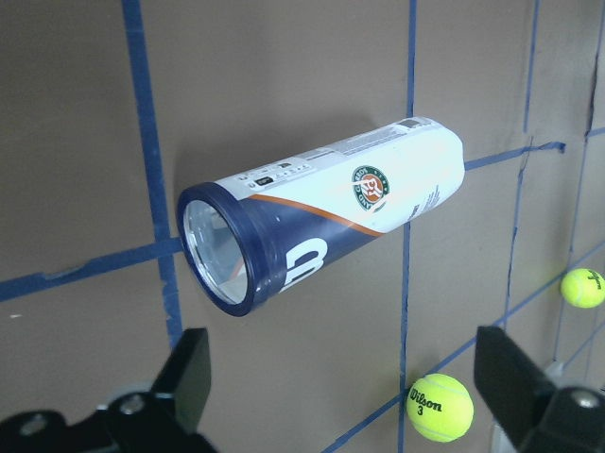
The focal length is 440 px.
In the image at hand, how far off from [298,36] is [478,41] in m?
0.241

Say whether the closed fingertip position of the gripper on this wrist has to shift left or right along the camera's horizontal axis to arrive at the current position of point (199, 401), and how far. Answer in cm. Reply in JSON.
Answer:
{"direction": "left", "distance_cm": 4.4}

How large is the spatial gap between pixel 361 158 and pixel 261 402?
0.669 ft

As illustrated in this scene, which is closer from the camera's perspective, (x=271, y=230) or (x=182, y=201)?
(x=271, y=230)

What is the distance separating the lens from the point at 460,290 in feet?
1.736

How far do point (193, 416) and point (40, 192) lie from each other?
15.2 cm

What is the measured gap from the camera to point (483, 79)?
1.536 feet

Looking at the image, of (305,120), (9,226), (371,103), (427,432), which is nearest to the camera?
(9,226)

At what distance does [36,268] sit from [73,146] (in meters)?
0.064

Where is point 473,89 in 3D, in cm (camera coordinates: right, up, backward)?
(16.9, 14.1, -45.8)

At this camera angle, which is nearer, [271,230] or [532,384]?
[532,384]

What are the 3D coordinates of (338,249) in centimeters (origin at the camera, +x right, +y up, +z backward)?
(1.7, -1.4, -25.7)

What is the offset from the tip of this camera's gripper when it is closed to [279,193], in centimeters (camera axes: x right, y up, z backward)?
(-2.8, 5.5, -7.6)

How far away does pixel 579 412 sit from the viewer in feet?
0.304

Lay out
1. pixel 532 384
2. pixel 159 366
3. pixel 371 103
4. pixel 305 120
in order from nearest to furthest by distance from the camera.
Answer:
pixel 532 384 < pixel 159 366 < pixel 305 120 < pixel 371 103

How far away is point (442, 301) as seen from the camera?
1.659 feet

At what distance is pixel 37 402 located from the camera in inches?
9.12

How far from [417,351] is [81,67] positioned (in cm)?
41.8

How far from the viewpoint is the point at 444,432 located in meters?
0.446

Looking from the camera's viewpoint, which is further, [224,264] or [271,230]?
[224,264]

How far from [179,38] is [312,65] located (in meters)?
0.100

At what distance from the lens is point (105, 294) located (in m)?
0.245

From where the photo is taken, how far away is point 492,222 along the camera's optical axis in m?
0.551

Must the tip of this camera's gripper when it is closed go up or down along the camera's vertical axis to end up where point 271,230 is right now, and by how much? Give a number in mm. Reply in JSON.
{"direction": "up", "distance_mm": 36}

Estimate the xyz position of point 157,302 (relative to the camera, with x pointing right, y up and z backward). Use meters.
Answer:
(-0.092, -0.047, -0.267)

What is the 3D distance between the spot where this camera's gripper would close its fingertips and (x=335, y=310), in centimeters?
22.4

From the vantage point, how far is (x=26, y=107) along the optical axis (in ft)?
0.670
